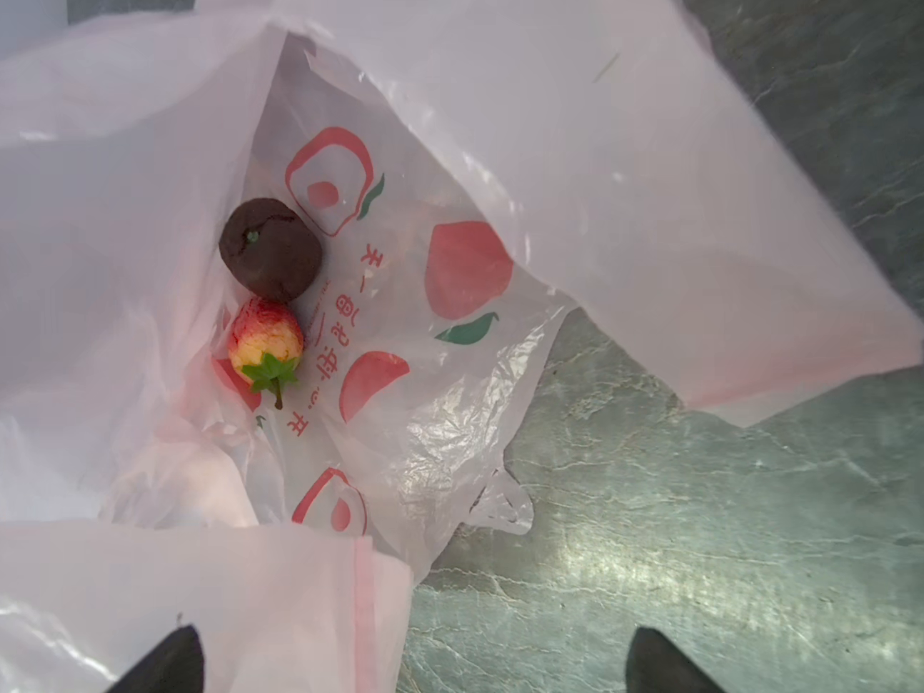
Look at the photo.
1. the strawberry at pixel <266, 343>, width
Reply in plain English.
The width of the strawberry at pixel <266, 343> is 1.9in.
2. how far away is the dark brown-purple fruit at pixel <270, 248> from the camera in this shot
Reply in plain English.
The distance between the camera and the dark brown-purple fruit at pixel <270, 248> comes out to 11.6in.
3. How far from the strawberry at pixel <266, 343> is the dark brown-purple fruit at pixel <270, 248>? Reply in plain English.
The estimated distance from the strawberry at pixel <266, 343> to the dark brown-purple fruit at pixel <270, 248> is 2.2in.
